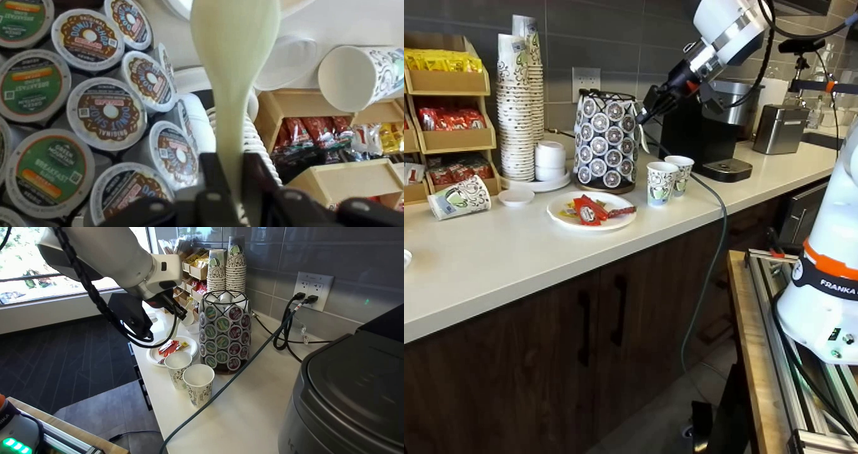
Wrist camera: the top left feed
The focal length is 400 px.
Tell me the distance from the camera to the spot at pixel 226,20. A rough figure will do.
Around 7 in.
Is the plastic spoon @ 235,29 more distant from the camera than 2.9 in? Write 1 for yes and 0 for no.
1
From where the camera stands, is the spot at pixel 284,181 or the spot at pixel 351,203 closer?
Should be the spot at pixel 351,203.
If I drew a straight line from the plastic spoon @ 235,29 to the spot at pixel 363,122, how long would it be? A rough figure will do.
Around 22 in, point to point.
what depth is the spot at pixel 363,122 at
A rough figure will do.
Looks like 26 in.
